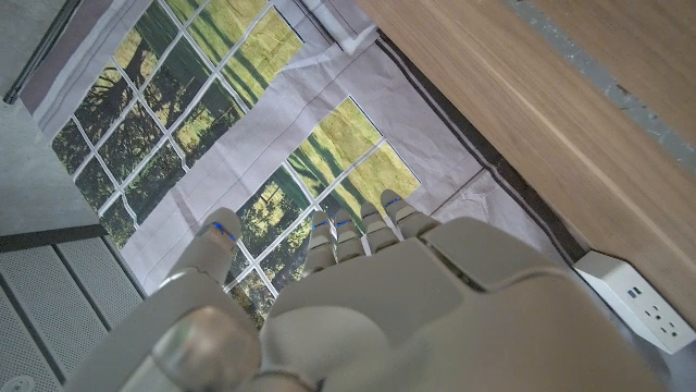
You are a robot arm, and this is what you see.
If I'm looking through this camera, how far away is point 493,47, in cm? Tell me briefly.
Point 493,47 has a depth from the camera of 29.3 cm.
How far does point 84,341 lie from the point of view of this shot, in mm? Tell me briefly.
Point 84,341 sits 1072 mm from the camera.
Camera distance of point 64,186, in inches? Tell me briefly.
Relative to the camera, point 64,186 sits at a depth of 43.5 in.
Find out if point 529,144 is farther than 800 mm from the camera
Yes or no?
No.
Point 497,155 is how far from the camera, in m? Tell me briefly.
In this image, the depth of point 497,155 is roughly 0.478 m.
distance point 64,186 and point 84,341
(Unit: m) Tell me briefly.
A straight line from point 64,186 to point 84,341 would be 0.640 m long.
